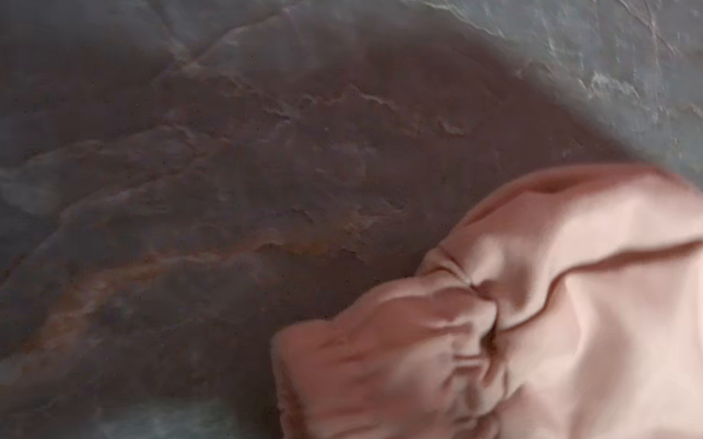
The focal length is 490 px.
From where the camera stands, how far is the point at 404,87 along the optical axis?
0.177 meters

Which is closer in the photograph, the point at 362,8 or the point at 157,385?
the point at 157,385

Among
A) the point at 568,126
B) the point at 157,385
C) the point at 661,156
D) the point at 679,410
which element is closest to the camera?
the point at 157,385

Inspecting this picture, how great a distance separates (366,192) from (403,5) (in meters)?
0.065

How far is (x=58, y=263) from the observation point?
0.129 m

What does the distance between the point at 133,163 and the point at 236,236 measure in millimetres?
28

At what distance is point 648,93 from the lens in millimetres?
244

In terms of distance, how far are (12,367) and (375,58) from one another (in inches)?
4.95

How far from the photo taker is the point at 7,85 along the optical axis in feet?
0.430

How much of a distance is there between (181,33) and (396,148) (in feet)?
0.219

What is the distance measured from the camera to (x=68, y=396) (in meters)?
0.124

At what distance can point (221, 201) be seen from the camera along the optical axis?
146 millimetres

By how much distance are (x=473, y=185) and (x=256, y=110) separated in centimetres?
8.0

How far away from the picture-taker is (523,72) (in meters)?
0.204

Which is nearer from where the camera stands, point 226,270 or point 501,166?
point 226,270

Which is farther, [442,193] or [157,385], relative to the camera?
[442,193]

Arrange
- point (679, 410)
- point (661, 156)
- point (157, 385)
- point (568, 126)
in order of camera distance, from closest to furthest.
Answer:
point (157, 385), point (679, 410), point (568, 126), point (661, 156)

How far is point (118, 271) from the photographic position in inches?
5.24

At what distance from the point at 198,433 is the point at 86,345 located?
3.3cm

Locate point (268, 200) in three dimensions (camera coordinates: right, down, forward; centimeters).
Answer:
(-2.2, -0.4, 15.1)

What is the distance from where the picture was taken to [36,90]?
133mm

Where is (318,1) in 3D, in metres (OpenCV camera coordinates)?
(-0.008, -0.061, 0.168)

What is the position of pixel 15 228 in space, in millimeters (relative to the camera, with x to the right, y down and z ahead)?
(-72, 3, 127)
